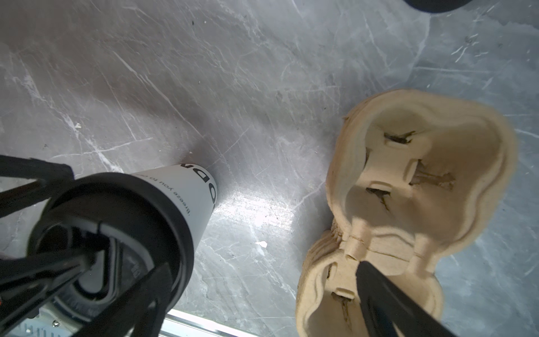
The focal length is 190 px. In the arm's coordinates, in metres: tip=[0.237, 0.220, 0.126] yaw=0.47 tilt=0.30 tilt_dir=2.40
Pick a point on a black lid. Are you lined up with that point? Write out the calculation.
Black lid: at (116, 221)
Where the gripper would land: (276, 193)
Offset right in the image: about -0.070 m
Offset up in the image: about 0.025 m (as if seen from straight overhead; perspective puts the point's pixel below the landing spot)
Image right, in the arm's axes = (cos(yaw), sin(yaw)) = (cos(0.47), sin(0.47)) = (0.892, 0.453)
Image up, in the arm's axes = (-sin(yaw), cos(yaw)) = (-0.453, 0.892)
Move = offset right * image right + offset up * image up = -0.070 * (0.892, 0.453) + 0.025 * (-0.453, 0.892) = (-0.074, -0.009) m
Goal = tip + move = (0.237, 0.220) + (-0.074, -0.009) = (0.163, 0.211) m
Length of the move = sqrt((-0.074)^2 + (-0.009)^2) = 0.075 m
Lined up (within 0.02 m)? 0.075 >= 0.02, so no
